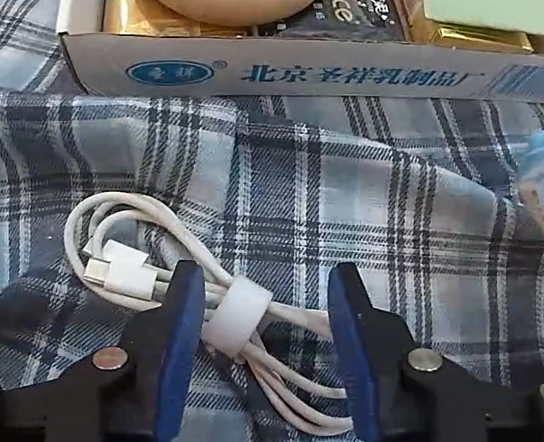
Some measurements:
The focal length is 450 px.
If I'm looking through this camera, how far away is the white strap seen at (240,317) (millimeters)?
127
depth of the point at (431,233)
Answer in millimeters.
157
camera to the point at (436,234) distance pls
Answer in millimeters.
158
What distance is the point at (528,404) from the camera at (millimeters)?
70
Work out how much farther the point at (11,202) lies from the camera than the point at (537,220) does. Answer in millimeters.
28
